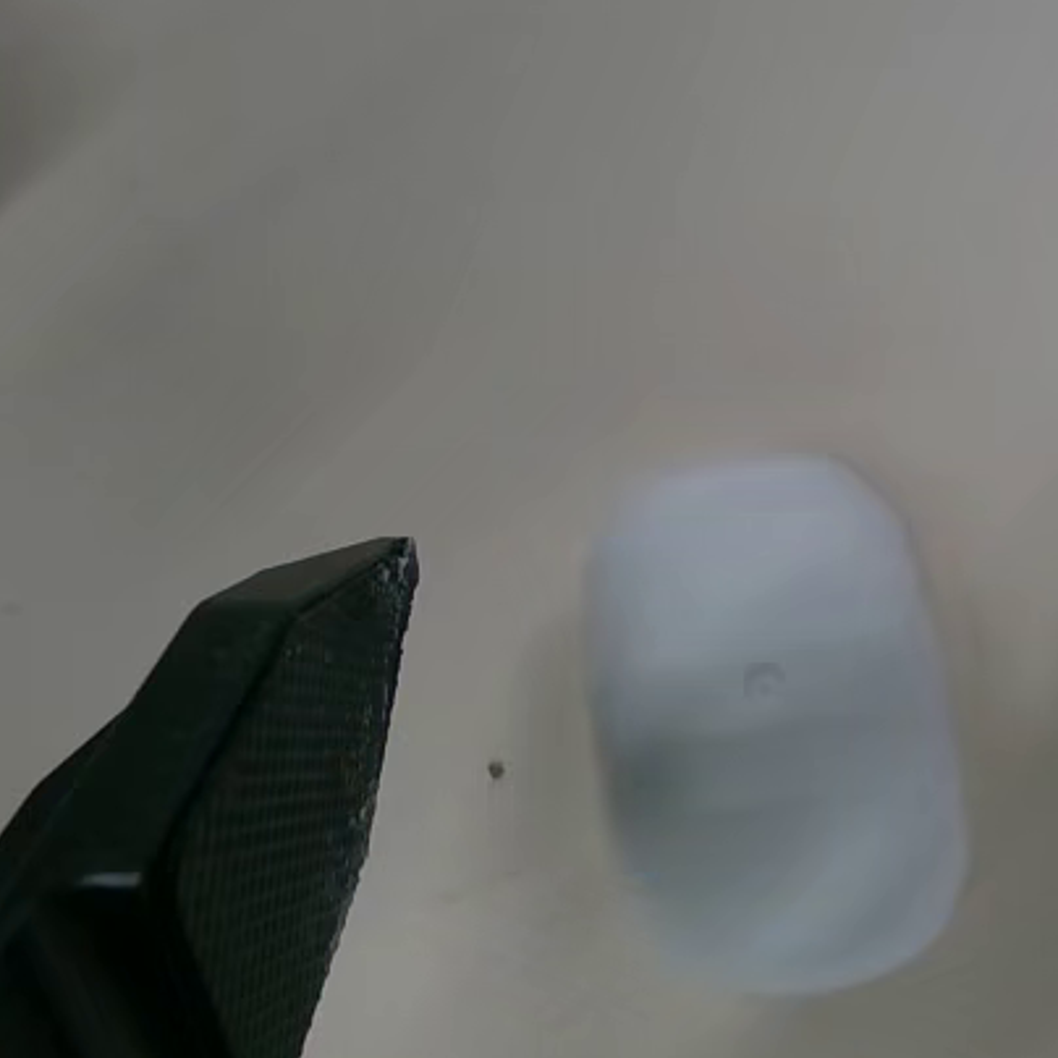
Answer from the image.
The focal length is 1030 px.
Operator: Find the true width of the white translucent lid.
A. 2.8 inches
B. 0.5 inches
C. 0.9 inches
D. 1.5 inches
Robot: D
Operator: What is the true length of the white translucent lid, not its size in pixels?
A. 2.4 inches
B. 8.3 inches
C. 3.6 inches
D. 5.5 inches
Robot: A
Operator: What's the depth of the white translucent lid in this frame?
A. 4.6 inches
B. 1.1 inches
C. 0.5 inches
D. 2.2 inches
Robot: A
